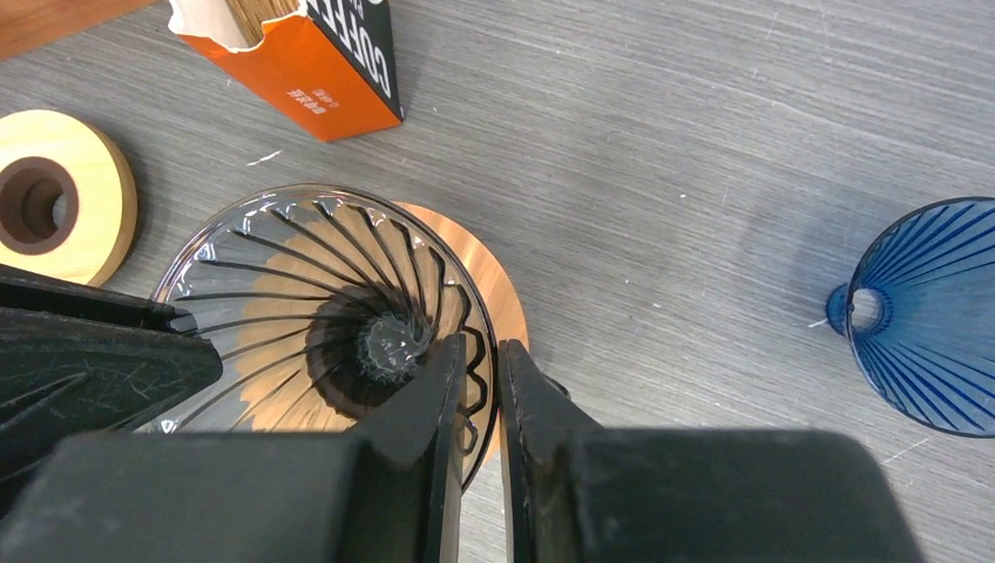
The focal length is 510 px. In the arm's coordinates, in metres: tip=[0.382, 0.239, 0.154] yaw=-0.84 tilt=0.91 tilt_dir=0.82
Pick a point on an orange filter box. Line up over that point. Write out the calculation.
Orange filter box: at (316, 69)
Going straight down, the gripper lands at: (481, 349)
Gap right in the image ~ -0.079 m
Gap up in the image ~ 0.114 m
Image right, in the arm's axes = (cos(yaw), sin(yaw)) = (cos(-0.84), sin(-0.84)) = (0.667, -0.745)
Image up, in the arm's axes = (-sin(yaw), cos(yaw)) = (0.745, 0.667)
Move = gap right * image right + gap up * image up = -0.079 * (0.667, -0.745) + 0.114 * (0.745, 0.667) = (0.032, 0.135) m
Goal = tip + move = (0.382, 0.239) + (0.032, 0.135) = (0.414, 0.374) m
Distance to move = sqrt(0.032**2 + 0.135**2) = 0.139 m
Already lined up (within 0.02 m)? 0.139 >= 0.02, so no
